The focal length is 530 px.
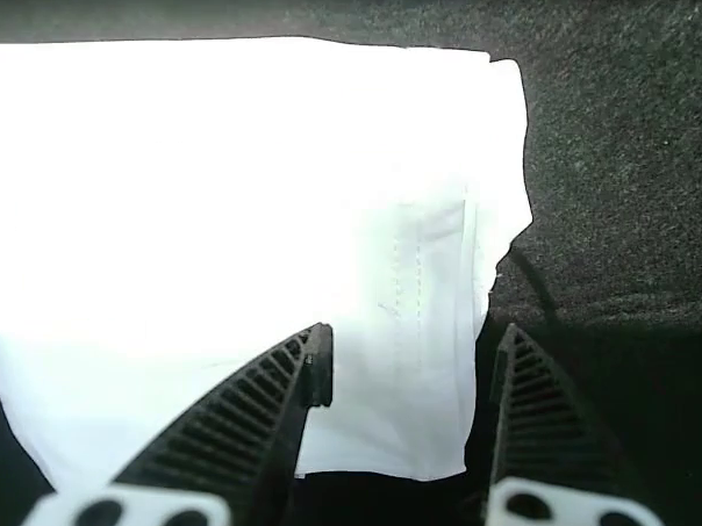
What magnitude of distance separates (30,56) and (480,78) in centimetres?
13.4

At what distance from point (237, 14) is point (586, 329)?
151 millimetres

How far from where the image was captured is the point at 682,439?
0.202 m

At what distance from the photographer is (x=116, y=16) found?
6.01 inches

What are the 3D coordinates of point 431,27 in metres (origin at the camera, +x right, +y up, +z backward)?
(0.023, 0.067, -0.149)

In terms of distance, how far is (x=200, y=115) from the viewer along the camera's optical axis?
0.522 feet

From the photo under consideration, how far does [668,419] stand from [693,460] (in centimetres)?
2.4

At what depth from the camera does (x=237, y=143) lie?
0.157 metres

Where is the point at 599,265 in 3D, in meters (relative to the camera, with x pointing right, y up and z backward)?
(0.081, -0.001, -0.175)

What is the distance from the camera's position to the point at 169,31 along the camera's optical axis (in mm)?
153

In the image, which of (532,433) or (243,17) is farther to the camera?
(243,17)

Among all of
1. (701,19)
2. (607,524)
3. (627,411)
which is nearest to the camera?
(607,524)

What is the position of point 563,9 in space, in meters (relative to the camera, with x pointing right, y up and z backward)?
(0.058, 0.070, -0.146)

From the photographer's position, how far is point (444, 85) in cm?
15.4

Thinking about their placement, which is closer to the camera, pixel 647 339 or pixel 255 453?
pixel 255 453

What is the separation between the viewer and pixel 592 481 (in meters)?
0.083

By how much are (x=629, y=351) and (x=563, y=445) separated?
114 millimetres

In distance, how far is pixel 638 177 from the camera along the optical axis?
0.163 metres

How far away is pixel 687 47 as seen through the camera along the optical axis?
0.148m

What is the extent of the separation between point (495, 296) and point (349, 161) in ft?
0.226

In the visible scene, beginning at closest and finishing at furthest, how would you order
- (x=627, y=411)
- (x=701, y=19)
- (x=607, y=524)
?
(x=607, y=524), (x=701, y=19), (x=627, y=411)

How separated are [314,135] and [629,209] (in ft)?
0.332

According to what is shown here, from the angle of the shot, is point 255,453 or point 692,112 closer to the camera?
point 255,453
